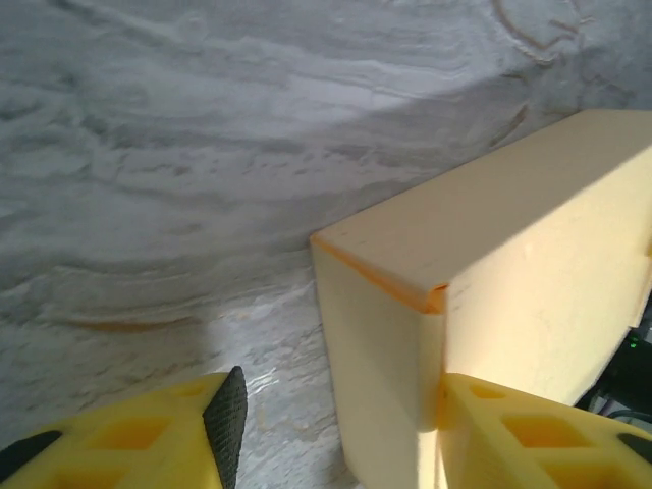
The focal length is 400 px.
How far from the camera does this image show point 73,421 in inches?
2.62

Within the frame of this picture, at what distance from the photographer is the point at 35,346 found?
73 millimetres

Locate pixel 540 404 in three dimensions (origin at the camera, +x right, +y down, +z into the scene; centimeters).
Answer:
(3.8, 2.9, 7.1)

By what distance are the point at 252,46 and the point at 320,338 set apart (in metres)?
0.08

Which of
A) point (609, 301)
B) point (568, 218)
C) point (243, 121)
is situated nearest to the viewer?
point (243, 121)

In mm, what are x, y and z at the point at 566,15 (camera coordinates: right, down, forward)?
(84, -82, 141)

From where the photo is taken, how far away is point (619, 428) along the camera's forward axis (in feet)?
0.21

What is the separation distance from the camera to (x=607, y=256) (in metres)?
0.14

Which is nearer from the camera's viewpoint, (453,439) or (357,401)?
(453,439)

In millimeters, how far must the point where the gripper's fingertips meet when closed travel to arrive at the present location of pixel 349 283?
26

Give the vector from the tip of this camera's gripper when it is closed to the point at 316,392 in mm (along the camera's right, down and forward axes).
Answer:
(-6, 13, 36)

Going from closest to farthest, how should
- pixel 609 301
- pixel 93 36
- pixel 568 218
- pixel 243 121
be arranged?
pixel 93 36, pixel 243 121, pixel 568 218, pixel 609 301

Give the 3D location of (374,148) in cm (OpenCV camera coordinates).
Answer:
(1.2, -2.6, 10.7)

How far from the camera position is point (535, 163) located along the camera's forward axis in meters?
0.13

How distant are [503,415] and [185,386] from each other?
0.06 m

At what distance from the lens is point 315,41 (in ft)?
0.28

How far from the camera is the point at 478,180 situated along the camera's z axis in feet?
0.39

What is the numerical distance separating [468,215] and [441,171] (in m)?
0.03

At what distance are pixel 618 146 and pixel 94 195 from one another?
149 mm

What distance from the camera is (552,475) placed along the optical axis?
0.06 metres

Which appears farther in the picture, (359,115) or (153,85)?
(359,115)

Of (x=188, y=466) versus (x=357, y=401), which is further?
(x=357, y=401)

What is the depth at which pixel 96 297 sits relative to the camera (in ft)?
0.25

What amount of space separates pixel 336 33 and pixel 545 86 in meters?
0.10

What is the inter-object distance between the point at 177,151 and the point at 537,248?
0.08 meters

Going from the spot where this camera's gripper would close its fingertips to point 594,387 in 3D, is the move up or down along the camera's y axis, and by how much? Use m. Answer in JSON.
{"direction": "down", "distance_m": 0.100}

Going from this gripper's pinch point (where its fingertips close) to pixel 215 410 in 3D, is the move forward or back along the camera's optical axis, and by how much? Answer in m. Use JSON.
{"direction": "back", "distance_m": 0.019}
